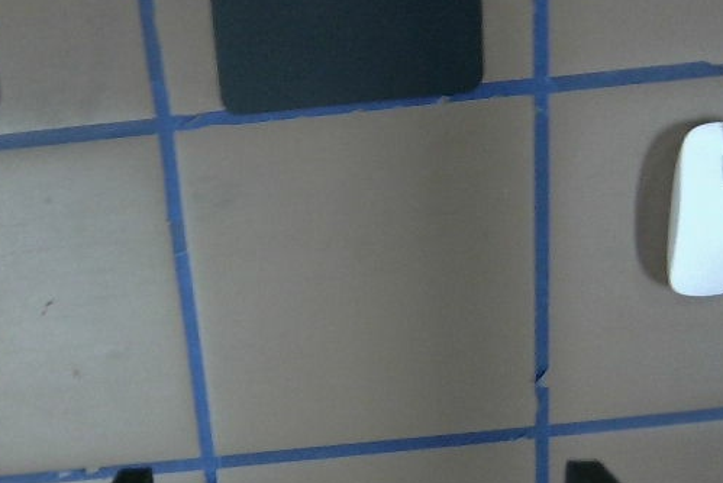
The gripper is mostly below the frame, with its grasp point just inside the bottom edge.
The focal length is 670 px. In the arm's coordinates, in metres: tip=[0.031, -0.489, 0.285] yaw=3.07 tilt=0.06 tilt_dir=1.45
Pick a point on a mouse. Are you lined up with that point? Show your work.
Mouse: at (719, 179)
Spot straight below the gripper: (325, 248)
Gap right in the picture ≈ 0.246 m
Gap up in the picture ≈ 0.043 m
Picture right, in the arm's axes = (cos(yaw), sin(yaw)) = (cos(3.07), sin(3.07)) = (-0.997, 0.072)
Picture up, in the arm's axes = (-sin(yaw), cos(yaw)) = (-0.072, -0.997)
Move = gap right · picture right + gap up · picture up = 0.246 · (-0.997, 0.072) + 0.043 · (-0.072, -0.997) = (-0.248, -0.025) m
New position = tip + move = (0.031, -0.489) + (-0.248, -0.025) = (-0.217, -0.514) m
Distance to move = √((-0.248)² + (-0.025)²) = 0.249 m
Lined up (within 0.02 m)? 0.249 ≥ 0.02, so no
